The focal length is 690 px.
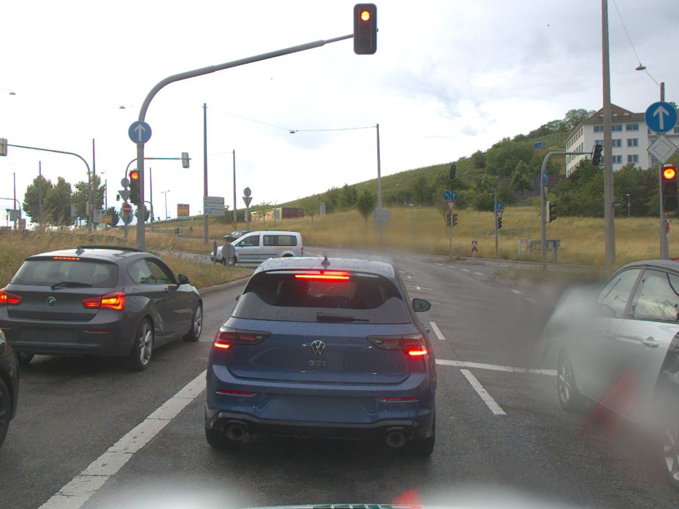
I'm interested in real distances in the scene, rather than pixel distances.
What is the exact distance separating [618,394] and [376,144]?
63282mm

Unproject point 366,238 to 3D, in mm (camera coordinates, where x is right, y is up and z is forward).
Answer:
(2976, 1710, 74364)

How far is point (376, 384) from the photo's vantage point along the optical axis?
465 centimetres

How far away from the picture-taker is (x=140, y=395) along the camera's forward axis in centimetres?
705

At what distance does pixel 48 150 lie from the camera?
4070cm

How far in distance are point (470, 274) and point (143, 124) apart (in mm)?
18509

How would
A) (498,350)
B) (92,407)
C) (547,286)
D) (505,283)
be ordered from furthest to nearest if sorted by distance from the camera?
(505,283) → (547,286) → (498,350) → (92,407)

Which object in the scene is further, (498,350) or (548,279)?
(548,279)

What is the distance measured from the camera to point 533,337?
13.3 metres

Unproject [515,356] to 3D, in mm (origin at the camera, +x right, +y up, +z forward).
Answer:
(2718, -1507, 10642)

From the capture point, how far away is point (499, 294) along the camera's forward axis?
914 inches

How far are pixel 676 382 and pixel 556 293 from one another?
1958 centimetres

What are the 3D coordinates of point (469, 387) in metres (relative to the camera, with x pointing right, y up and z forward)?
(1.52, -1.49, 8.03)

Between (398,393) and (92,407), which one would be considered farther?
(92,407)

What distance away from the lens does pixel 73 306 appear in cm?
782

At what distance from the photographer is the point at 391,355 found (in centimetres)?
469

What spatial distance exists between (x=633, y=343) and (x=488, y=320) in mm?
10415

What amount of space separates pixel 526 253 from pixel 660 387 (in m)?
46.3

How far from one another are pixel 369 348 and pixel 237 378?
92 centimetres

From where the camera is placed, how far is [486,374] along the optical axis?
29.4 ft

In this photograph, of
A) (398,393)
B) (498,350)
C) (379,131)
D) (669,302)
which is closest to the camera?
(398,393)

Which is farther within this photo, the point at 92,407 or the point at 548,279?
the point at 548,279

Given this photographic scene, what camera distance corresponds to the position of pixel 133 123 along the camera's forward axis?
17.6m
